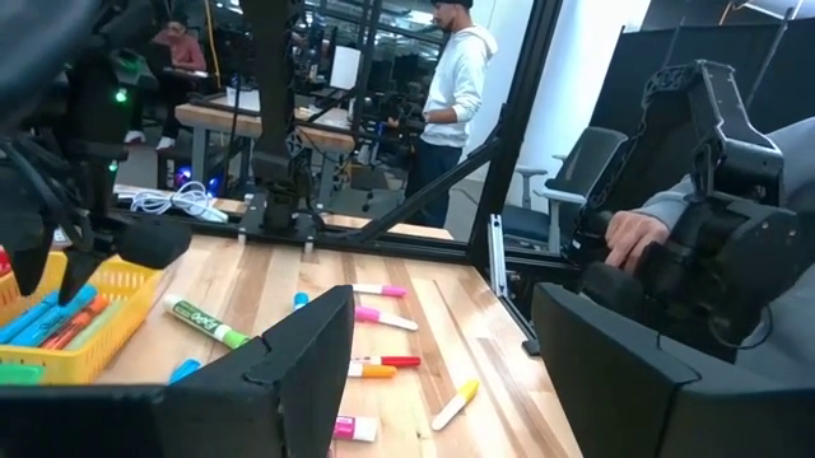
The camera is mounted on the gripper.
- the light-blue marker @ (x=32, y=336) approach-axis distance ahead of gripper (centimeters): 19.5
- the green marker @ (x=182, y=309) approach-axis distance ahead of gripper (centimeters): 29.5
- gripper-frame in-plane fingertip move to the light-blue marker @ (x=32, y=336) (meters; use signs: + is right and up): (-0.328, -0.143)
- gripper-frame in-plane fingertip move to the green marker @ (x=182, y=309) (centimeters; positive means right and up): (-26.0, -17.7)
